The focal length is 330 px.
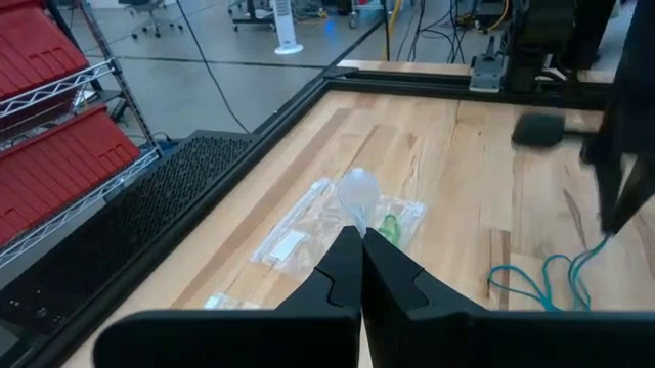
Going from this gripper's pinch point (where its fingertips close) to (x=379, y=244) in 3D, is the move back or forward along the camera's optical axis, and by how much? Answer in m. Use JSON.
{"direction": "back", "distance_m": 0.020}

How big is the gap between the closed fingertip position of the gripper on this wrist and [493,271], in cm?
27.4

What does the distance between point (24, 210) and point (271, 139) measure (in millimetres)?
895

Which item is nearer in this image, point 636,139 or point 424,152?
point 636,139

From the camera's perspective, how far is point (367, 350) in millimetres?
280

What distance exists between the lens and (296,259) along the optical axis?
1.200 ft

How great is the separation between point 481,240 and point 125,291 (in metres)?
0.383

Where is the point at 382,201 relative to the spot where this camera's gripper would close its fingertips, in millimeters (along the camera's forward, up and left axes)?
(315, 0, -56)

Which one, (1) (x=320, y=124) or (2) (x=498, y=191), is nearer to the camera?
(2) (x=498, y=191)

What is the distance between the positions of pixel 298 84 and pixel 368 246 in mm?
2834

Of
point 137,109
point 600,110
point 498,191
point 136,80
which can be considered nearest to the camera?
point 498,191

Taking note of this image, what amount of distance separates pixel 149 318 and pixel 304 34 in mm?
4384

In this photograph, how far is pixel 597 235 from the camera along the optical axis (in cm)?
34.8

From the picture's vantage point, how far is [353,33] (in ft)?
12.552

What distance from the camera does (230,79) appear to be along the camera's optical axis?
3.047 meters

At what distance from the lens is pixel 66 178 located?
103.8cm

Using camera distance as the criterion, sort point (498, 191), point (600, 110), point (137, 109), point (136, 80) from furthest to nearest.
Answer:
point (136, 80), point (137, 109), point (600, 110), point (498, 191)

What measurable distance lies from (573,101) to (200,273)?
0.628 metres

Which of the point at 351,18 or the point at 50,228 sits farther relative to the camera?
the point at 351,18

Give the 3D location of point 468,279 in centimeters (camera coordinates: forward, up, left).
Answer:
(32.3, -9.1, -13.5)

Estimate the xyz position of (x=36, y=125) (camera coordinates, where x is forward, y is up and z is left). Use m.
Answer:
(1.014, 0.192, 0.909)

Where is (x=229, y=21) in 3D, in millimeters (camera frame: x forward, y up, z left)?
(4848, 2435, 1479)

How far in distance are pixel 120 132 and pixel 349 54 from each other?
2.523 m

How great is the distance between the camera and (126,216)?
2.251ft

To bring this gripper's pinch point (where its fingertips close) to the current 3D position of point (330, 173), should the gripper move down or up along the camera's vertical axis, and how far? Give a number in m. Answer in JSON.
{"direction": "up", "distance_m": 0.039}

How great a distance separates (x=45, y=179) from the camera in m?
1.000

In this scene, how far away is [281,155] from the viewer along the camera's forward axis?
536 mm
